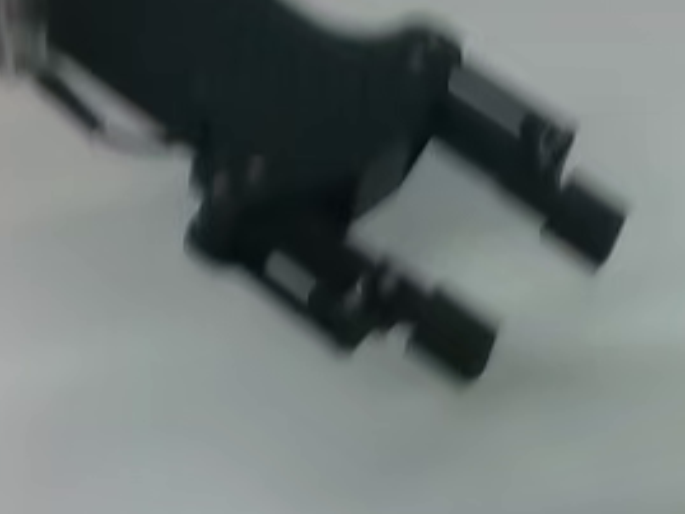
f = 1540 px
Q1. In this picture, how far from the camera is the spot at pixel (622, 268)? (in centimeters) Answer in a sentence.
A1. The distance from the camera to the spot at pixel (622, 268) is 47.3 centimetres.

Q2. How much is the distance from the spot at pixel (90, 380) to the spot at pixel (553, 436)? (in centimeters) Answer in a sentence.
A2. The actual distance between the spot at pixel (90, 380) and the spot at pixel (553, 436) is close to 14.4 centimetres.

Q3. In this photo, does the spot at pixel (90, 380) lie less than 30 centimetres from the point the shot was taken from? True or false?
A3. false

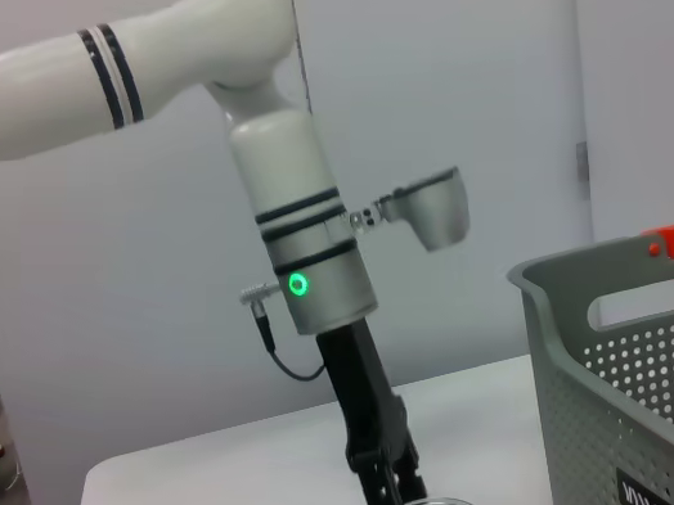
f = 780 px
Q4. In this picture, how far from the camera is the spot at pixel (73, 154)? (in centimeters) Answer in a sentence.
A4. The distance from the camera to the spot at pixel (73, 154) is 85.1 centimetres.

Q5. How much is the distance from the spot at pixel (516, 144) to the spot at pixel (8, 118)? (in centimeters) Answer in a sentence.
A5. The actual distance between the spot at pixel (516, 144) and the spot at pixel (8, 118) is close to 59.2 centimetres.

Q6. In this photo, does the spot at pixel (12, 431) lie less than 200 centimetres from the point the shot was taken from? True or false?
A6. true

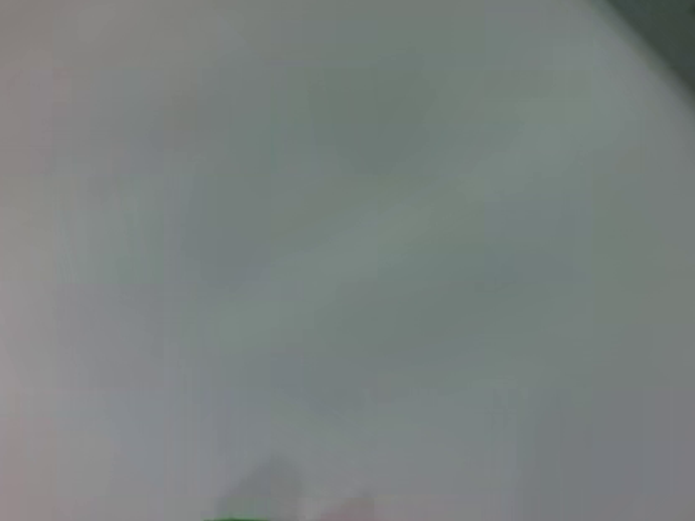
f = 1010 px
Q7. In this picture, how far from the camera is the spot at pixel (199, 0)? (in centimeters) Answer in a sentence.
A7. The distance from the camera to the spot at pixel (199, 0) is 26.6 centimetres.

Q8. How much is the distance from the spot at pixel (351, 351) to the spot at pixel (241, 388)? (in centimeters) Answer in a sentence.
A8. The actual distance between the spot at pixel (351, 351) and the spot at pixel (241, 388) is close to 2.7 centimetres.

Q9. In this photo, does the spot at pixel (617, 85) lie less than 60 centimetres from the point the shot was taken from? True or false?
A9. true

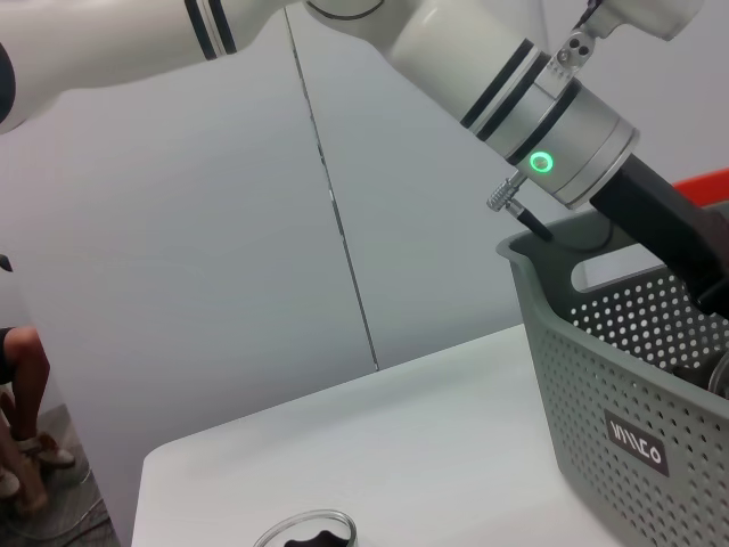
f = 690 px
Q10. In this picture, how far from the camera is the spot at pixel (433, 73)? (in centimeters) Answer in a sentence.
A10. The distance from the camera to the spot at pixel (433, 73) is 37.6 centimetres.

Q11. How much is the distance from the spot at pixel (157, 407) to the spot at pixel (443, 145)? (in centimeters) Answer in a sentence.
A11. The actual distance between the spot at pixel (157, 407) and the spot at pixel (443, 145) is close to 50.6 centimetres.

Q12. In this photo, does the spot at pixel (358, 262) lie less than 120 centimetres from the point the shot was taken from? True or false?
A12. true

